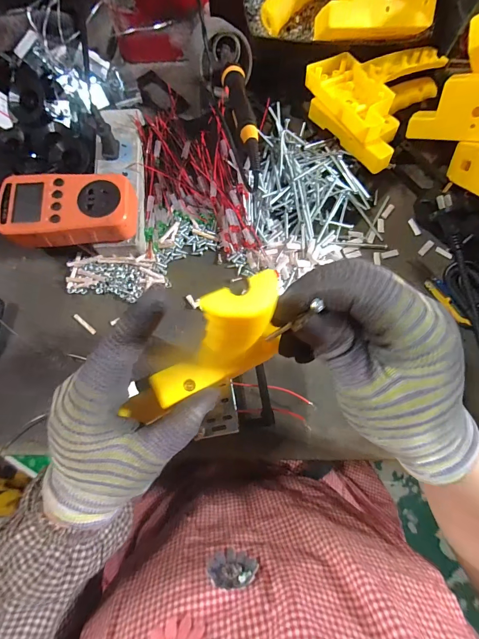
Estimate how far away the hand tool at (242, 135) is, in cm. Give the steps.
Edge pixels: (229, 64), (257, 188)
Actual size across the line of sight ≈ 12.0 cm
Apparent size = sqrt((257 - 229)^2 + (188 - 64)^2) = 127 px
Focal length ≈ 300 px
Depth = focal length * actual size / apparent size = 300 * 12.0 / 127 = 28.3 cm
